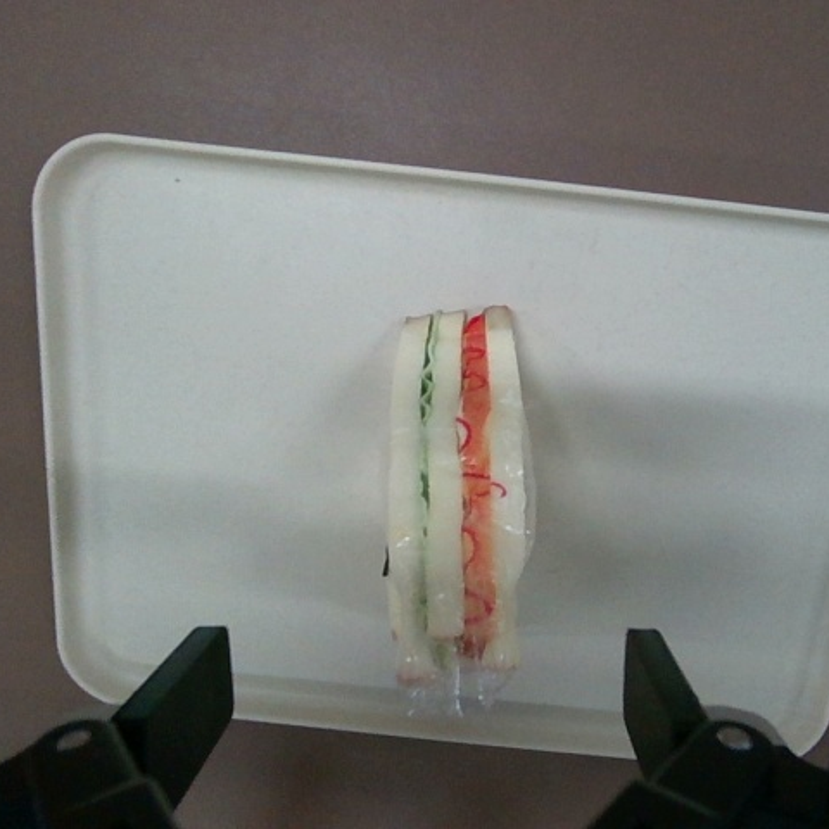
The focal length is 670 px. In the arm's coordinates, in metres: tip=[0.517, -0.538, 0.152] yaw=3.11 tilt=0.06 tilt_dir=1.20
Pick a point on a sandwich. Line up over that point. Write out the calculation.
Sandwich: pixel (458, 501)
Going straight down, the gripper lands at: (450, 530)
Error right in the picture ≈ 0.002 m
Error up in the picture ≈ 0.007 m
Picture right, in the arm's axes = (cos(yaw), sin(yaw)) = (cos(3.11), sin(3.11)) = (-1.000, 0.032)
Picture up, in the arm's axes = (-sin(yaw), cos(yaw)) = (-0.032, -1.000)
Move = error right × picture right + error up × picture up = 0.002 × (-1.000, 0.032) + 0.007 × (-0.032, -1.000) = (-0.002, -0.007) m
Target = tip + move = (0.517, -0.538) + (-0.002, -0.007) = (0.515, -0.545) m
Length of the move = √((-0.002)² + (-0.007)²) = 0.007 m
Lined up before moving (within 0.02 m)? 0.007 < 0.02, so yes
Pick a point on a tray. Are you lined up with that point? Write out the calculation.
Tray: pixel (185, 346)
Going straight down, the gripper lands at: (450, 530)
Error right in the picture ≈ -0.122 m
Error up in the picture ≈ 0.057 m
Picture right, in the arm's axes = (cos(yaw), sin(yaw)) = (cos(3.11), sin(3.11)) = (-1.000, 0.032)
Picture up, in the arm's axes = (-sin(yaw), cos(yaw)) = (-0.032, -1.000)
Move = error right × picture right + error up × picture up = -0.122 × (-1.000, 0.032) + 0.057 × (-0.032, -1.000) = (0.120, -0.061) m
Target = tip + move = (0.517, -0.538) + (0.120, -0.061) = (0.637, -0.599) m
Length of the move = √(0.120² + (-0.061)²) = 0.135 m
Lined up (within 0.02 m)? 0.135 ≥ 0.02, so no
